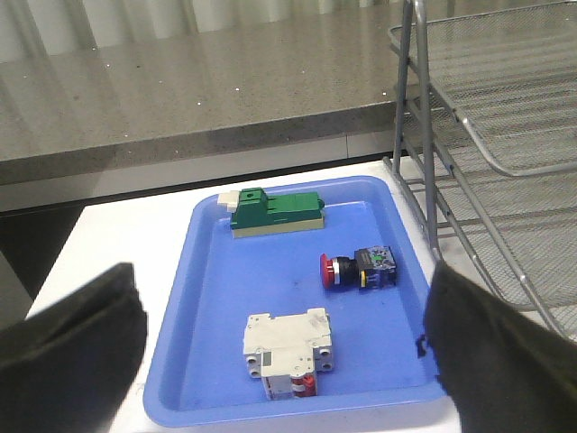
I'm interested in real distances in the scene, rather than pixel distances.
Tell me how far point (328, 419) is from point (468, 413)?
284mm

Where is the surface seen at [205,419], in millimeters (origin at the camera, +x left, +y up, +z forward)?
(65, -172, 342)

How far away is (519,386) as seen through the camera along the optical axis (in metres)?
0.074

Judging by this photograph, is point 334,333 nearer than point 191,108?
Yes

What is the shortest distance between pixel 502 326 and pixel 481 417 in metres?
0.021

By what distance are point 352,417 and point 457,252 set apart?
0.776ft

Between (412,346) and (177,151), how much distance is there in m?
0.429

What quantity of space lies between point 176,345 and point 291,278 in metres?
0.143

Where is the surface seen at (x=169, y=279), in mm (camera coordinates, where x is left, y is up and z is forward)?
(142, -98, 526)

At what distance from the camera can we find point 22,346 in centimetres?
6.7

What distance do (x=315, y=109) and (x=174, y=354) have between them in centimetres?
39.0

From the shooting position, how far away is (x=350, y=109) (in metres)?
0.638

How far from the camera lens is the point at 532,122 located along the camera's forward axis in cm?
40.3

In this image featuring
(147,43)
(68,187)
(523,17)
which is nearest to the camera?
(523,17)

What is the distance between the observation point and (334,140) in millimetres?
668

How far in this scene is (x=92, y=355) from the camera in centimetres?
8.2

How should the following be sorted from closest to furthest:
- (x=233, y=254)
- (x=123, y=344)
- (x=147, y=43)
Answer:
(x=123, y=344) < (x=233, y=254) < (x=147, y=43)

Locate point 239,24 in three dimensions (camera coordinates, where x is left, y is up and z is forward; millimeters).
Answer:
(130, 449, 1163)

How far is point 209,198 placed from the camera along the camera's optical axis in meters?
0.599

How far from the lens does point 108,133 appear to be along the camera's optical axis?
67.5 cm

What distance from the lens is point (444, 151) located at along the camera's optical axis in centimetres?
42.6

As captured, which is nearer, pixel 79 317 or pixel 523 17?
pixel 79 317

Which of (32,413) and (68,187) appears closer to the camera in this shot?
(32,413)
